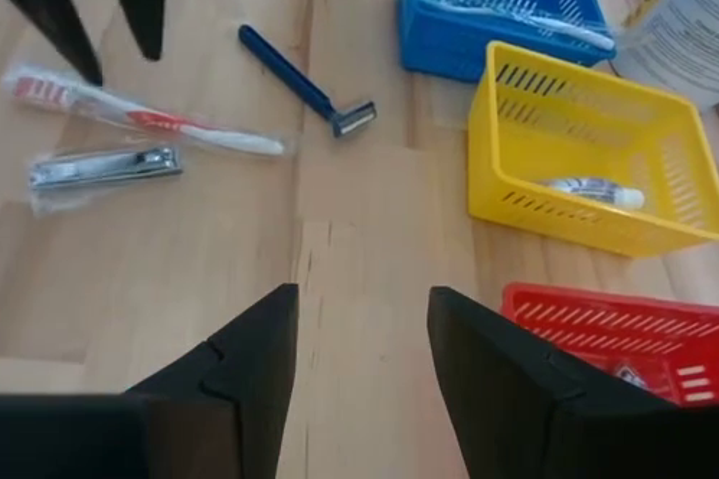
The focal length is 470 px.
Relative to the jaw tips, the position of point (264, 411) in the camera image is lower.
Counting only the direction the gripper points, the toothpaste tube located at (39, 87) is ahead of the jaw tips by 18 centimeters.
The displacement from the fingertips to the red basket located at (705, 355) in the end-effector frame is 20 centimeters right, 10 centimeters down and 12 centimeters forward.
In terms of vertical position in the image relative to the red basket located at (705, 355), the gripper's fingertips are further up.
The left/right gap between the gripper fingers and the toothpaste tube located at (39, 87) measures 18 centimeters left.
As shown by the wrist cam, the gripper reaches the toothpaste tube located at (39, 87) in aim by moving up.
